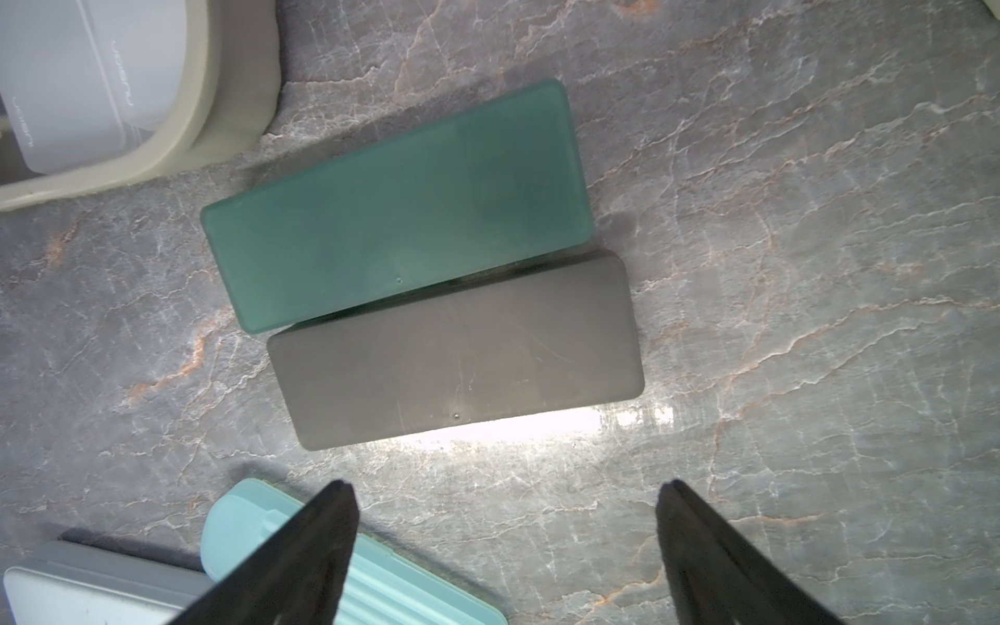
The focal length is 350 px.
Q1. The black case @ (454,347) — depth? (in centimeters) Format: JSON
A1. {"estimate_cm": 17.5}

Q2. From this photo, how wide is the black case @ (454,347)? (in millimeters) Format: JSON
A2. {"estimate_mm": 67}

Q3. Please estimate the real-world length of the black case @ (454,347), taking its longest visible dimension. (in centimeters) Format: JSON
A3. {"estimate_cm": 18.8}

